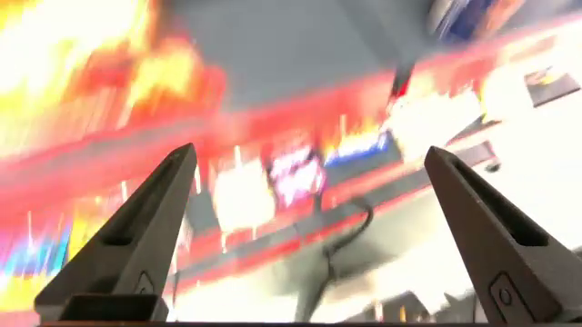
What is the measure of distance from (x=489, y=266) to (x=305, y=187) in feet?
1.843

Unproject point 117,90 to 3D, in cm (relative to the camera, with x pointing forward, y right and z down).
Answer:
(21.1, -12.0, -5.6)

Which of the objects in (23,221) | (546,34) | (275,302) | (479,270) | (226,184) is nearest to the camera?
(479,270)

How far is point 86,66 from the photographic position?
198 millimetres

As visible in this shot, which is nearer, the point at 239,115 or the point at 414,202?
the point at 239,115

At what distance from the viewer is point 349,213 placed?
1068 mm

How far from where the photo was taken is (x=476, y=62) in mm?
298

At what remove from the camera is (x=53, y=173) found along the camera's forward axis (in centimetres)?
21.0

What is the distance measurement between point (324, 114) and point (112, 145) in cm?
17.1

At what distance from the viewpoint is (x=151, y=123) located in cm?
22.9

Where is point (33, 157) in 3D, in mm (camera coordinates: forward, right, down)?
(212, -180, -9)

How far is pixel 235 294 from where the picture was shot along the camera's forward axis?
1083 mm

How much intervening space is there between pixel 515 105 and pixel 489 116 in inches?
3.30

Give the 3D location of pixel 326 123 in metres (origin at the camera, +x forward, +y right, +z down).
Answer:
(0.276, 0.034, -0.043)

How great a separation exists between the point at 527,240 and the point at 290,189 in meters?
0.563

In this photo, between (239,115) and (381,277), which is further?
(381,277)

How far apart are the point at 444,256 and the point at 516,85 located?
2.225 feet

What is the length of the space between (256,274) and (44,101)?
38.71 inches

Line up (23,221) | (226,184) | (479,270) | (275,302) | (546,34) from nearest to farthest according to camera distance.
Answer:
(479,270) → (23,221) → (546,34) → (226,184) → (275,302)

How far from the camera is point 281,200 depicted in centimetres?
64.2

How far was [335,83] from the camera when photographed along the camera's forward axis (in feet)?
0.856

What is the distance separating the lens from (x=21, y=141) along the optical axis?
21.1cm
